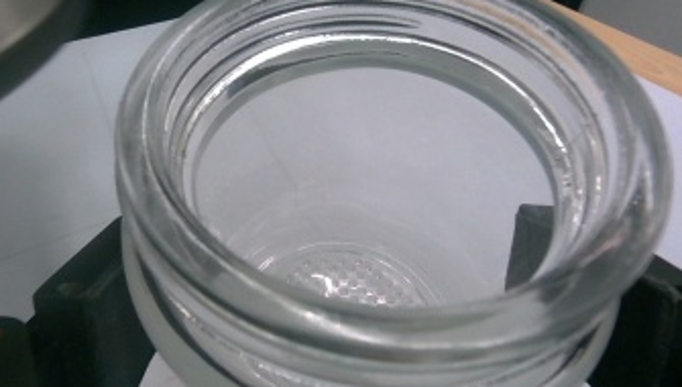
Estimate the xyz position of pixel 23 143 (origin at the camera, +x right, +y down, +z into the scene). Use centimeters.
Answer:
(-23.1, -3.6, 30.3)

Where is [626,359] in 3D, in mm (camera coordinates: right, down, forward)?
(48, 28, 77)

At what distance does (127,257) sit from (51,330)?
1.6cm

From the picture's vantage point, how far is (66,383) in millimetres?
64

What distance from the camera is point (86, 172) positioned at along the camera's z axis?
0.929 feet

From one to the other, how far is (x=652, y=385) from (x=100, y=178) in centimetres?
29.6

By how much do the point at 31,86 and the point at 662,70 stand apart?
543mm

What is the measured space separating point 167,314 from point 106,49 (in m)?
0.408

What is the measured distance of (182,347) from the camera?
0.067m

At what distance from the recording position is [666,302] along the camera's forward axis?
7.0 cm

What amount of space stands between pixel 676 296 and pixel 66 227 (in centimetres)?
28.1

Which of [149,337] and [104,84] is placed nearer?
[149,337]

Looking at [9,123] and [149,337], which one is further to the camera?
[9,123]

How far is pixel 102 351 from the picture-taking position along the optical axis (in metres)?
0.064

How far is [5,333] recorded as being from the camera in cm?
5.8

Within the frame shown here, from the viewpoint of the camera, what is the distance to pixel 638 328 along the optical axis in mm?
75

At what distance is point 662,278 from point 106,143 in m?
0.323

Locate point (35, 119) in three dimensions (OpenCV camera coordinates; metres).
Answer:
(-0.236, -0.057, 0.323)

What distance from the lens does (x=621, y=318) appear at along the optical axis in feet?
0.255

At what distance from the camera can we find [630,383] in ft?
0.251
